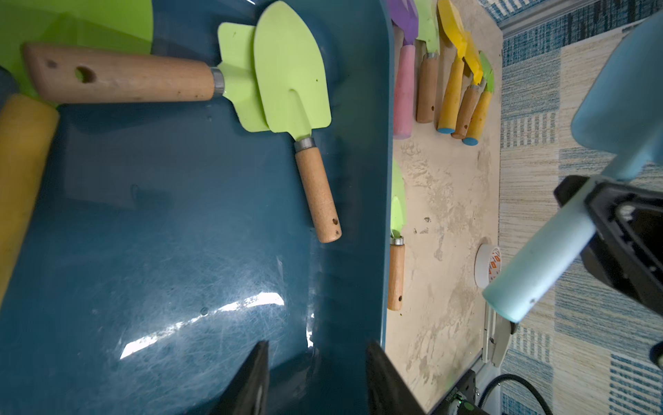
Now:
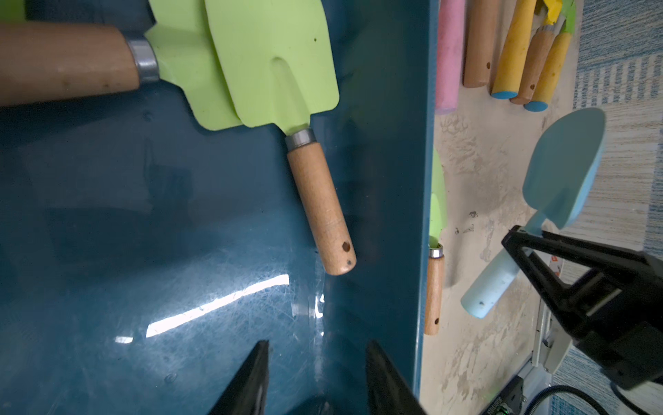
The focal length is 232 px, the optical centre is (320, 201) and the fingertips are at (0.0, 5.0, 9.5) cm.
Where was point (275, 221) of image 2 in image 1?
[284, 202]
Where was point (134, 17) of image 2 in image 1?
[210, 57]
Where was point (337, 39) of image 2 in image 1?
[331, 81]
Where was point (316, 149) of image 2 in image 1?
[315, 151]
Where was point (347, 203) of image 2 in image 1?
[335, 193]
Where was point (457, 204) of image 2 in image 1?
[414, 210]
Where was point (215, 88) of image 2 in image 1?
[254, 104]
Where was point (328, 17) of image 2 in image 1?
[326, 67]
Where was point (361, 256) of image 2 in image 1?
[345, 231]
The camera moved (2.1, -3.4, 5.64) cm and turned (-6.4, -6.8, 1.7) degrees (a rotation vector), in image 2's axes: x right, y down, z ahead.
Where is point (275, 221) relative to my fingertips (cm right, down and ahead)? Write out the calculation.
Match in image 1: (284, 202)
Lens distortion: small
Corrected for the turn = (284, 202) rotated by (6.4, 6.8, -1.7) degrees = (311, 177)
Parallax in y = 177 - 221 = -44 px
Pixels from centre = 177 - 201 = -24 px
Depth = (focal length · move down - pixels from centre · move ahead) / parallax = (232 · (-3.4) - (-24) · 5.64) / (-44) = (-788.8 - (-135.36)) / (-44) = -653.44 / (-44) = 14.9 cm
Right of the camera = (x - centre x) · depth / focal length = (275 - 320) · 14.9 / 232 = -2.9 cm
Down from the camera = (y - centre y) · depth / focal length = (221 - 201) · 14.9 / 232 = 1.3 cm
Offset = (right, down, depth) - fingertips = (-2.9, 1.3, 14.9) - (0.0, 5.0, 9.5) = (-2.9, -3.7, 5.4) cm
Is that point where the fingertips would close? no
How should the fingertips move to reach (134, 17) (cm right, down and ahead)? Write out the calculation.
Match in image 1: (210, 57)
Lens distortion: small
Corrected for the turn = (210, 57) rotated by (6.4, 6.8, -1.7) degrees = (230, 30)
Parallax in x = 230 - 134 = 96 px
Pixels from centre = 230 - 320 = -90 px
Depth = (focal length · move right - pixels from centre · move ahead) / parallax = (232 · 2.1 - (-90) · 5.64) / 96 = (487.2 - (-507.6)) / 96 = 994.8 / 96 = 10.4 cm
Right of the camera ≈ -8.4 cm
Down from the camera ≈ -7.8 cm
Offset = (right, down, depth) - fingertips = (-8.4, -7.8, 10.4) - (0.0, 5.0, 9.5) = (-8.4, -12.8, 0.9) cm
Is that point where the fingertips would close? no
